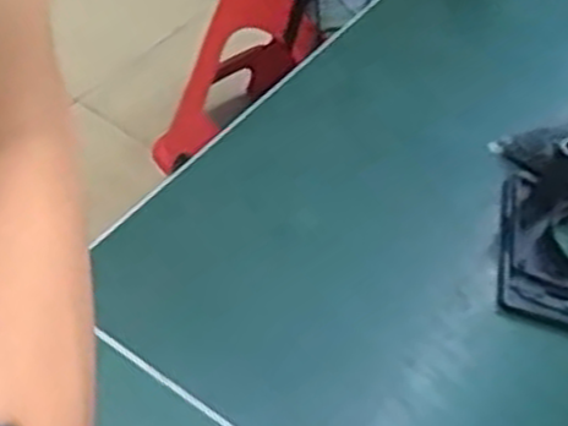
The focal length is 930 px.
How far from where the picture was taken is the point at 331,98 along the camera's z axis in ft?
2.57

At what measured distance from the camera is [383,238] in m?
0.70

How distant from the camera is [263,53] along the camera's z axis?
6.164 feet

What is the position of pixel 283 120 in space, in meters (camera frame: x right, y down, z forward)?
(-0.003, -0.075, 0.779)

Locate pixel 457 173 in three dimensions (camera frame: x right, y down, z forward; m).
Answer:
(0.134, -0.030, 0.776)

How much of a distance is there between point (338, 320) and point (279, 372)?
0.219 feet

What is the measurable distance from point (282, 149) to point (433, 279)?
0.17m

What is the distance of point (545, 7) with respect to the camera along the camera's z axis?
1.06m

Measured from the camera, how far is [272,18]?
142.3 centimetres

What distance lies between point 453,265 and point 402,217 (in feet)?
0.18

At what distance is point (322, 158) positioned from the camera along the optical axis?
2.498ft

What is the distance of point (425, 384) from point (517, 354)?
0.08 meters

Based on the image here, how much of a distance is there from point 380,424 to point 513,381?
0.10 m

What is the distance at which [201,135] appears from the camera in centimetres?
174.0

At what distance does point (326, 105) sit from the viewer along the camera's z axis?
30.73 inches

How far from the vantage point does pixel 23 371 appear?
0.25 m

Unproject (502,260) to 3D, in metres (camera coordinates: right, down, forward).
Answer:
(0.153, 0.035, 0.699)
